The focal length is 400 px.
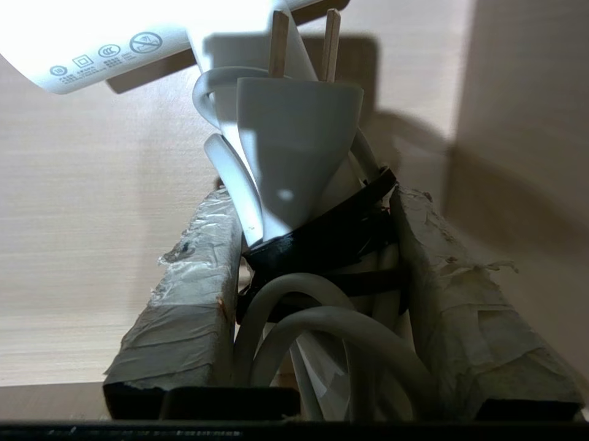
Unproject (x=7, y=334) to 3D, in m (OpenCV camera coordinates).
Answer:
(-0.165, 0.066, 0.220)

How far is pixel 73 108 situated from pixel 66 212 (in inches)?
2.06

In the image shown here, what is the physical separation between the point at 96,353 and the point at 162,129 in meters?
0.145

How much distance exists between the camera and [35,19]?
0.121m

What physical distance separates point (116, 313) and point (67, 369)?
2.11 inches

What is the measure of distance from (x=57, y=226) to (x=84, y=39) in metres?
0.108

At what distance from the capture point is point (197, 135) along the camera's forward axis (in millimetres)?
196

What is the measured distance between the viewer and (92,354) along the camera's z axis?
0.775ft

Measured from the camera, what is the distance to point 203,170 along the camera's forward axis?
20.3cm

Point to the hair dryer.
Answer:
(93,37)

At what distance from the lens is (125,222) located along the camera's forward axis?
20.5 centimetres

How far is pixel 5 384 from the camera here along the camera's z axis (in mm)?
235

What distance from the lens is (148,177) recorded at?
0.199 metres

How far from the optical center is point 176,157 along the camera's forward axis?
0.649 feet

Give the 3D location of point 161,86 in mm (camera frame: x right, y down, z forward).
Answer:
(-63, -64, 186)
